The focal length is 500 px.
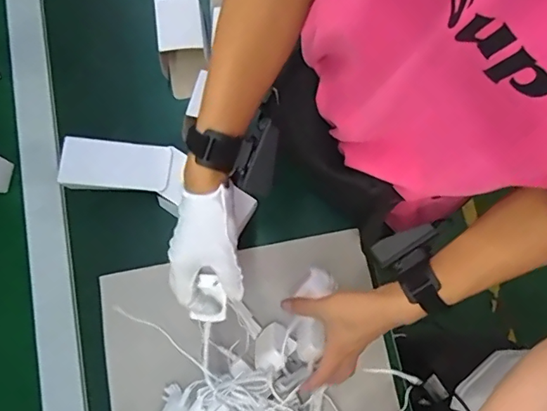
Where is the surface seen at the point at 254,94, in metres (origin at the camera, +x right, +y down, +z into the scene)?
(-0.017, -0.104, 0.459)

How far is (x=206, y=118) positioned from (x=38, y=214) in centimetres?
34.3

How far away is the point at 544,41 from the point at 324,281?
41.8 centimetres

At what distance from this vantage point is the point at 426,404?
0.633 m

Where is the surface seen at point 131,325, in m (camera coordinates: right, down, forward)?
(-0.184, 0.154, 0.661)

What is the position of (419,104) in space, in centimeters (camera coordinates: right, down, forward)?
(11.3, -7.8, 37.7)

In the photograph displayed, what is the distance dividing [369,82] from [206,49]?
37.0 cm

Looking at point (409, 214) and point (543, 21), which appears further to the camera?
point (409, 214)

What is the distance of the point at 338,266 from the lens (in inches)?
26.78

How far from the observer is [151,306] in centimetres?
67.4

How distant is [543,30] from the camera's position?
0.246 metres

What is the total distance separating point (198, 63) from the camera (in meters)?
0.716

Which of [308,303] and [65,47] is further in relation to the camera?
[65,47]

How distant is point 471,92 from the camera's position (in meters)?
0.321

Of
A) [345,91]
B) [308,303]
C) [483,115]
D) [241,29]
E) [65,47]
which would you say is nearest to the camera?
[483,115]

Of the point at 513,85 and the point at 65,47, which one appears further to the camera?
the point at 65,47

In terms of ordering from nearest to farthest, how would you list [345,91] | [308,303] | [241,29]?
[241,29] < [345,91] < [308,303]

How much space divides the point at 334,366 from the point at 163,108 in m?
0.439

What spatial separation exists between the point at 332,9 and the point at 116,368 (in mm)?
504

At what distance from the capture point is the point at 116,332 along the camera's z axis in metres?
0.654

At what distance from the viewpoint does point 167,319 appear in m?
0.678

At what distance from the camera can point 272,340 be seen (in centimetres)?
61.8

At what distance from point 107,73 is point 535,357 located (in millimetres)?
663
